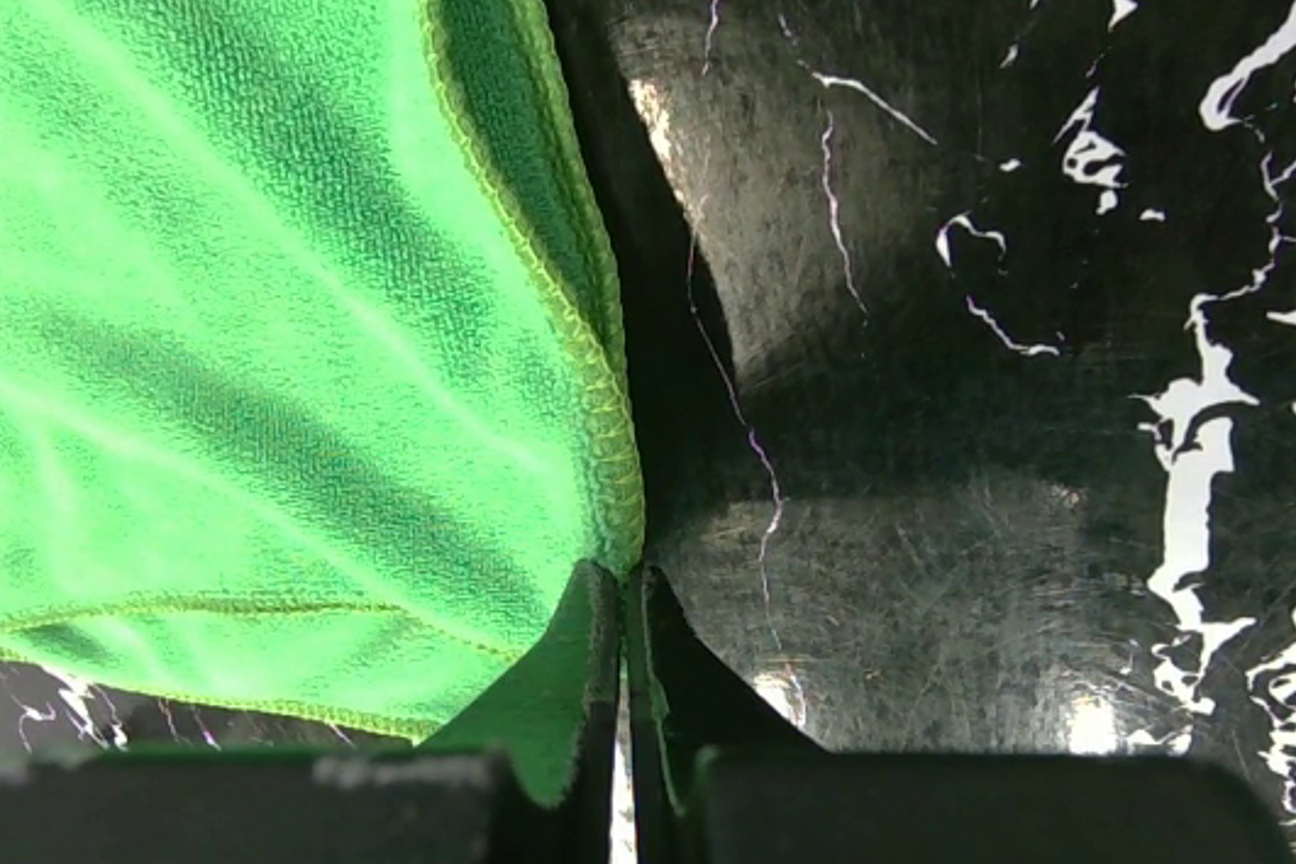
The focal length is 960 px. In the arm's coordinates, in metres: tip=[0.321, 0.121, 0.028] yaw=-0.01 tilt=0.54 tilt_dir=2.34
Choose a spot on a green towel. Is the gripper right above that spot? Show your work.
Green towel: at (237, 403)
Going straight down, the gripper lands at: (669, 523)
Error right in the picture ≈ -0.083 m
Error up in the picture ≈ 0.013 m
Picture right, in the arm's axes = (cos(yaw), sin(yaw)) = (cos(-0.01), sin(-0.01)) = (1.000, -0.010)
Picture up, in the arm's axes = (-sin(yaw), cos(yaw)) = (0.010, 1.000)
Move = error right × picture right + error up × picture up = -0.083 × (1.000, -0.010) + 0.013 × (0.010, 1.000) = (-0.083, 0.014) m
Goal = tip + move = (0.321, 0.121) + (-0.083, 0.014) = (0.238, 0.135) m
Distance to move = √((-0.083)² + 0.014²) = 0.084 m
Lined up (within 0.02 m)? 0.084 ≥ 0.02, so no
